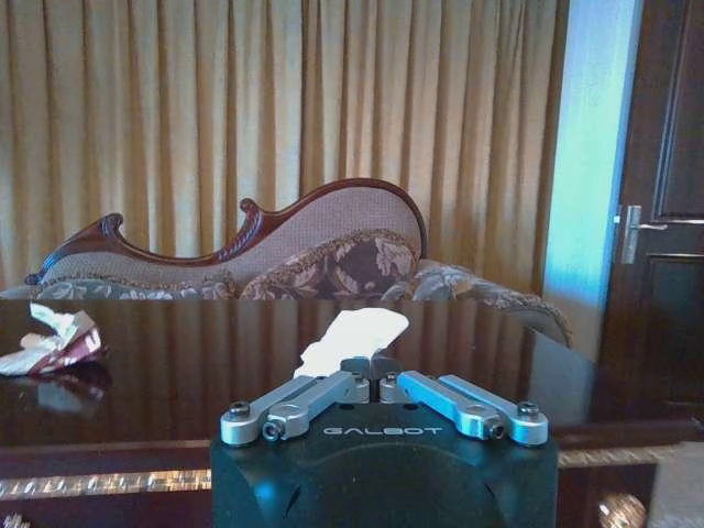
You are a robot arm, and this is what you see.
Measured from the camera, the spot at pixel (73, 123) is 7.1 ft away.
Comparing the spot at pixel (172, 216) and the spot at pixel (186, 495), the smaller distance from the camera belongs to the spot at pixel (186, 495).
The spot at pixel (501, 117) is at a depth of 8.3 ft.
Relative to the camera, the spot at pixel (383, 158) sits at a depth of 8.2 ft.
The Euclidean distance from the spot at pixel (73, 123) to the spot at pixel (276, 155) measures 3.4 ft.
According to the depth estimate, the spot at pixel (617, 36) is 5.8 ft from the camera.
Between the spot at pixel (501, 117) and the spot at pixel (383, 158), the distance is 2.5 ft.
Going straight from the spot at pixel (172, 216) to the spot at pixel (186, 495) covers 7.2 ft.
